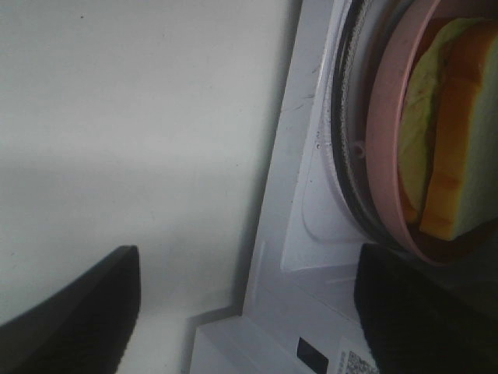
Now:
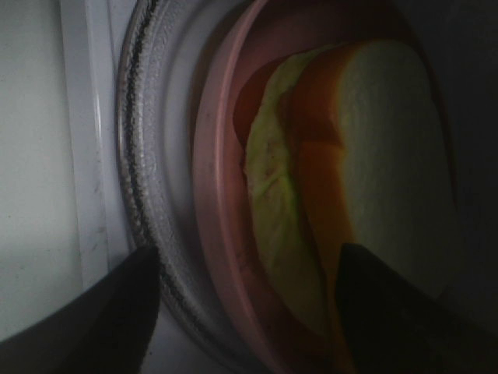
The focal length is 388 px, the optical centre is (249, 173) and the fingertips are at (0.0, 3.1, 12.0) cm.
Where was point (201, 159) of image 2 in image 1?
[390, 66]
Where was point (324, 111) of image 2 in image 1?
[476, 60]
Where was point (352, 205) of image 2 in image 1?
[473, 124]
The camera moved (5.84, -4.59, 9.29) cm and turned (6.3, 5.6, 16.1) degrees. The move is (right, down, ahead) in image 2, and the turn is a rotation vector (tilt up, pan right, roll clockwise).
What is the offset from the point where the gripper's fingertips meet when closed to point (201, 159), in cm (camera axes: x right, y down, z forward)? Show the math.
Same point in image 1: (390, 66)
Lens distortion: small
Without the rotation = (390, 66) rotated by (-6.3, -5.6, -16.1) degrees = (318, 85)
Shift in x = 318 - 201 = 117 px
Pixels from centre = 318 - 249 = 69 px
Depth = (focal length * move right - pixels from centre * move ahead) / shift = (388 * 5.84 - 69 * 9.29) / 117 = (2265.92 - 641.01) / 117 = 1624.91 / 117 = 13.9 cm
Right of the camera = (x - centre x) * depth / focal length = (201 - 249) * 13.9 / 388 = -1.7 cm
Down from the camera = (y - centre y) * depth / focal length = (159 - 173) * 13.9 / 388 = -0.5 cm
From the fingertips = (right, down, depth) - fingertips = (-1.7, -0.5, 13.9) - (0.0, 3.1, 12.0) = (-1.7, -3.6, 1.9) cm
Between the fingers? no
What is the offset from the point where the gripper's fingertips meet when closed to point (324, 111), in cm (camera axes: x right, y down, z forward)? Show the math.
Same point in image 1: (476, 60)
Lens distortion: small
Without the rotation = (476, 60) rotated by (-6.3, -5.6, -16.1) degrees = (391, 60)
Shift in x = 391 - 324 = 67 px
Pixels from centre = 391 - 249 = 142 px
Depth = (focal length * move right - pixels from centre * move ahead) / shift = (388 * 5.84 - 142 * 9.29) / 67 = (2265.92 - 1319.18) / 67 = 946.74 / 67 = 14.1 cm
Right of the camera = (x - centre x) * depth / focal length = (324 - 249) * 14.1 / 388 = 2.7 cm
Down from the camera = (y - centre y) * depth / focal length = (111 - 173) * 14.1 / 388 = -2.3 cm
From the fingertips = (right, down, depth) - fingertips = (2.7, -2.3, 14.1) - (0.0, 3.1, 12.0) = (2.7, -5.4, 2.1) cm
Between the fingers? no
